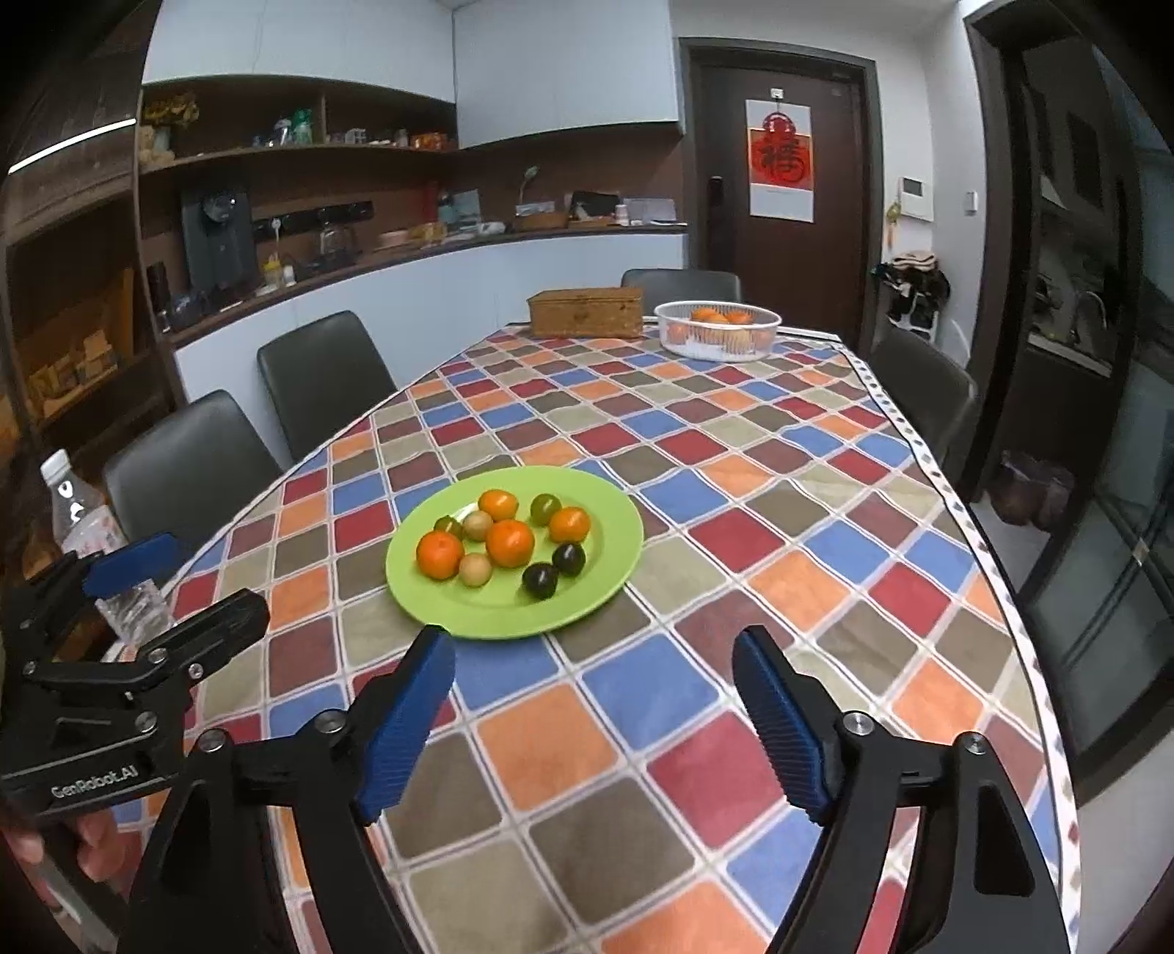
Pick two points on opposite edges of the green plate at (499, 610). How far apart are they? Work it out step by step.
Physical size ~ 21.1 cm
Edges: (386, 578), (642, 527)
Size in pixels = sqrt((642 - 386)**2 + (578 - 527)**2) = 261 px
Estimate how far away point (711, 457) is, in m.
0.493
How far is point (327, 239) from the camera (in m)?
1.246
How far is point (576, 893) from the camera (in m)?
0.162
